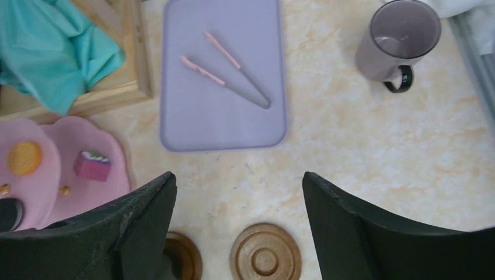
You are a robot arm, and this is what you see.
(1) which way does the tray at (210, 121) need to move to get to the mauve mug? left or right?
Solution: right
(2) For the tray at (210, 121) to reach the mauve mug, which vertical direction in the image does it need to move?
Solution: up
